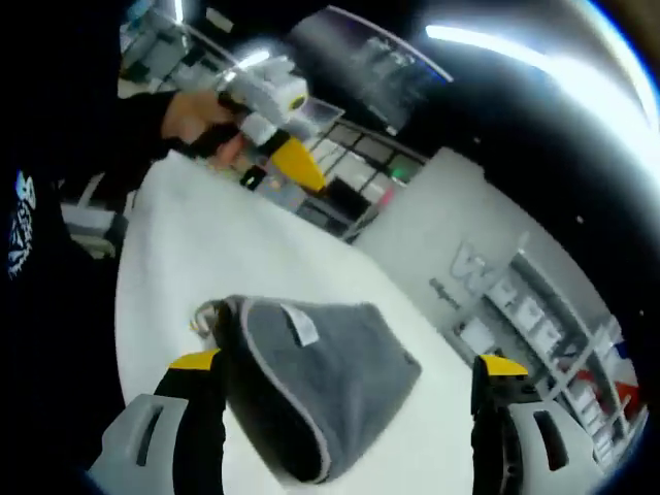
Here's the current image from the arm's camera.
[request] How far does the surface at (279, 200) lie from the point of view of this shot? (Unit: metres)
[reply] 2.30
[request] Relative to the camera, is the bench at (186, 258) nearer than the folded towel at (320, 387)?
[reply] no
[request] Which has the lower depth value, the surface at (374, 190) or the surface at (495, 325)?
[reply] surface at (495, 325)
[request] Work out which of the surface at (275, 322) and the surface at (386, 211) is closer to the camera.
[reply] surface at (275, 322)
[request] Any idea how far the bench at (186, 258) is from the folded towel at (320, 387)? (Unit: metres)
[reply] 0.20
[request] Does the camera see the surface at (432, 172) from a shorter distance than the surface at (391, 171)?
[reply] yes
